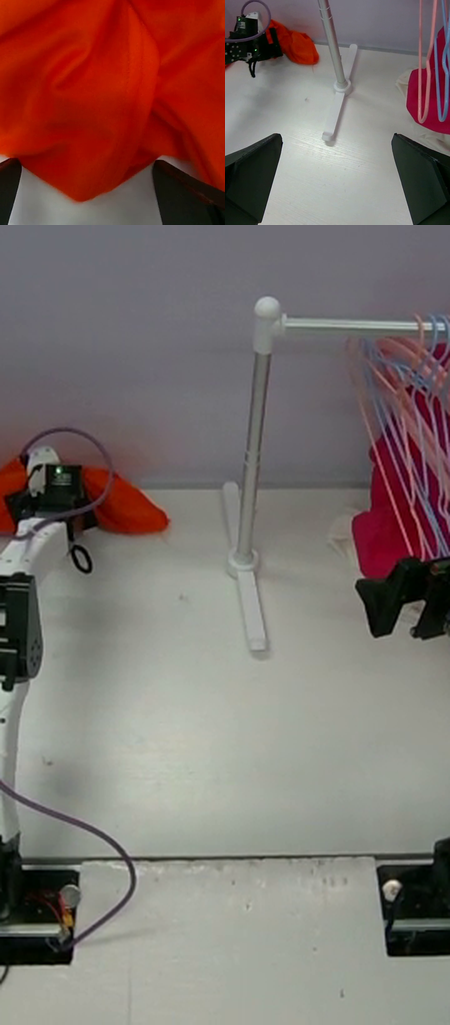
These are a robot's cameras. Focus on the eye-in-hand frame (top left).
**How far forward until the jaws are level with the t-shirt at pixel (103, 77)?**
About 1.0 inches.

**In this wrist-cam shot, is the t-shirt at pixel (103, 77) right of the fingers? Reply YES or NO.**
YES

